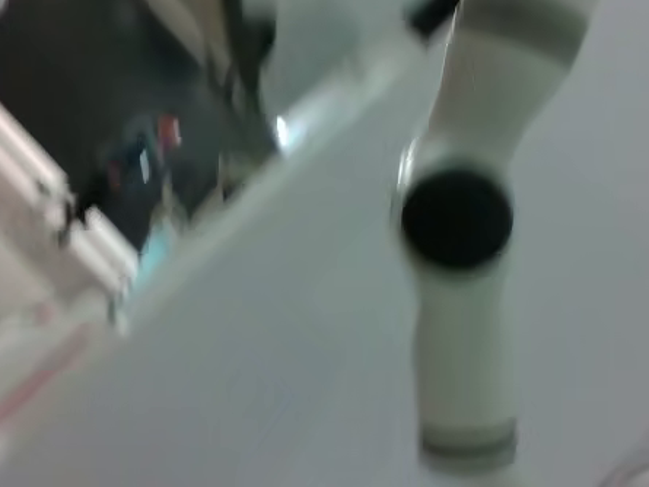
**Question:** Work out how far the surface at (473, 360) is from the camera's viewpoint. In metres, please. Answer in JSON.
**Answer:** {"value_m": 0.446}

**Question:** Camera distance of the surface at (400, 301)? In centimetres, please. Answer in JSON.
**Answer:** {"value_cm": 76.7}

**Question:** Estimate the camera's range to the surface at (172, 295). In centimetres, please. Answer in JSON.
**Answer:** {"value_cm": 78.0}

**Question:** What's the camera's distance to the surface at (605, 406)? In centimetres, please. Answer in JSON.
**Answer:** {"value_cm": 74.3}

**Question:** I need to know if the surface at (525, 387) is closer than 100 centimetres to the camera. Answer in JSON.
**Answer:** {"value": true}

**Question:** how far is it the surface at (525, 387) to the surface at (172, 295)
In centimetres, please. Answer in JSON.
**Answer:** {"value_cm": 31.6}

